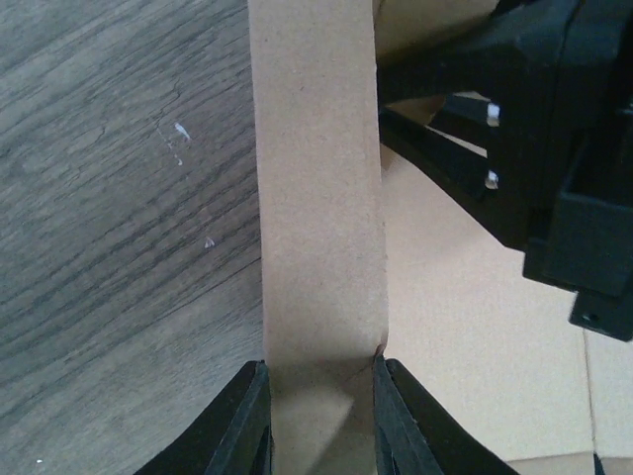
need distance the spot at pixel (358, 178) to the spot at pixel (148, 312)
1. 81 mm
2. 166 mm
2.
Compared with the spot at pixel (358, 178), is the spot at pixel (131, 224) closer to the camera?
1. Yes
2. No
2.
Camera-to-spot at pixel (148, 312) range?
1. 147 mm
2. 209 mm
2.
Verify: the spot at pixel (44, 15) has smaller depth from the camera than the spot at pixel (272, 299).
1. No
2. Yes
1.
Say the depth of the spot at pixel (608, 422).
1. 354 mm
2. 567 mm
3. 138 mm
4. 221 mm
4.
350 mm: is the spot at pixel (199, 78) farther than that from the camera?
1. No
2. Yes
1.
